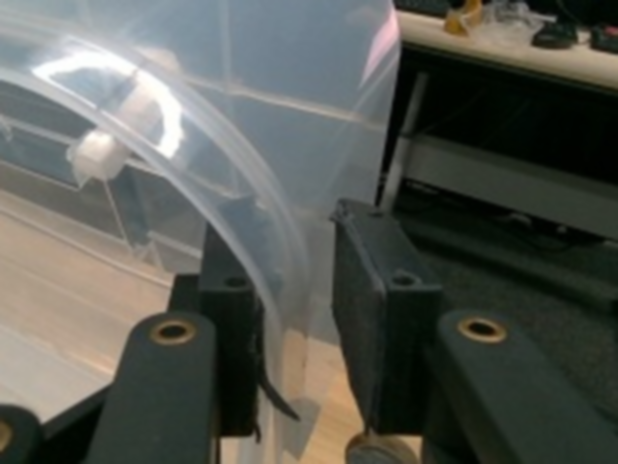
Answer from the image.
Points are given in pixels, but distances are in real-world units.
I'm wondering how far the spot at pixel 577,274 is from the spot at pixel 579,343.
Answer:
about 35cm
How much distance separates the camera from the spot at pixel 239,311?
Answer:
about 8cm
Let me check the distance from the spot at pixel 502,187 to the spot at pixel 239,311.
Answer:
about 159cm
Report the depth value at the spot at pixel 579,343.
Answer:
about 153cm
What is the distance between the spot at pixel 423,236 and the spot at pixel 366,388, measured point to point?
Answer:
about 180cm
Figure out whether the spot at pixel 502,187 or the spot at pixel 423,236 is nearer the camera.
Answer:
the spot at pixel 502,187
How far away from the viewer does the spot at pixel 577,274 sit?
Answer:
about 180cm
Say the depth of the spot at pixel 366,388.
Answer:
about 8cm
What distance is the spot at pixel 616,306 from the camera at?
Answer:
about 169cm
